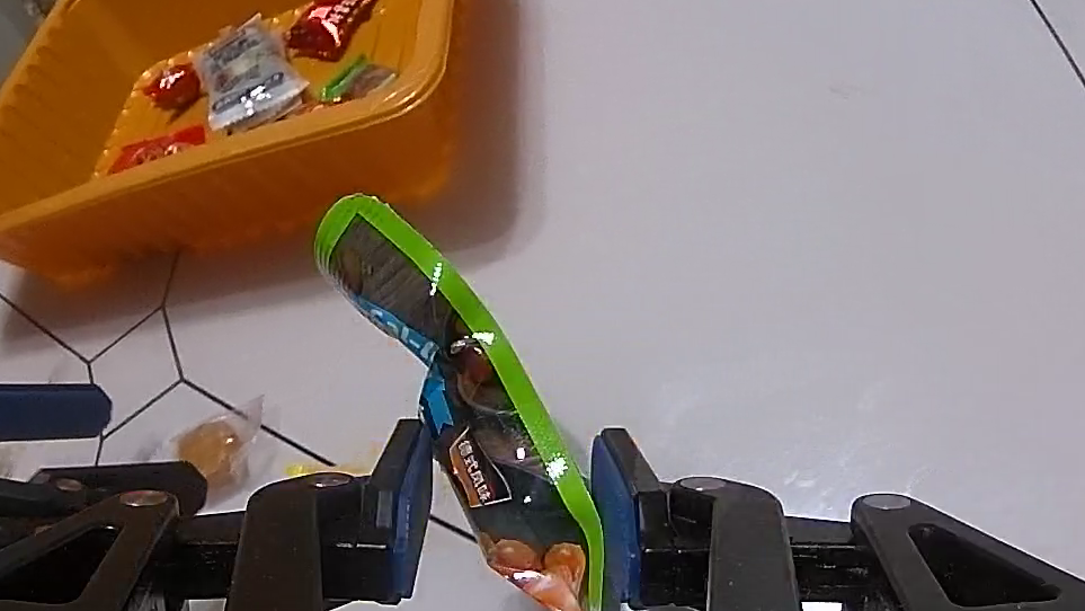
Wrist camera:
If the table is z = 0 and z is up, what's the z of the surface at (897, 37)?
0.0 in
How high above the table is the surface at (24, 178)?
1.5 in
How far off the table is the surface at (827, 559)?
4.6 in
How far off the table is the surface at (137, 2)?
1.6 in
